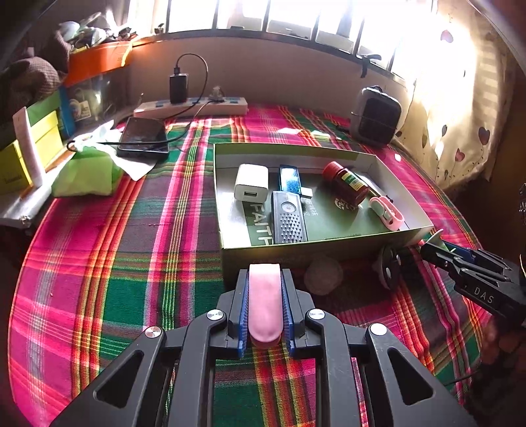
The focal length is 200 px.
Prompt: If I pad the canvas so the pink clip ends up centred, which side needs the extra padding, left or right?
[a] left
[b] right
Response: b

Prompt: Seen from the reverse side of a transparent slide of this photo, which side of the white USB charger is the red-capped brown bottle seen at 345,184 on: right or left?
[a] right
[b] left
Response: b

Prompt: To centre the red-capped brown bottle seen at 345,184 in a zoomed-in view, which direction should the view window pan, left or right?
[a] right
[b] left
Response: a

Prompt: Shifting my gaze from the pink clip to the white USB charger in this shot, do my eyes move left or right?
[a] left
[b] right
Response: a

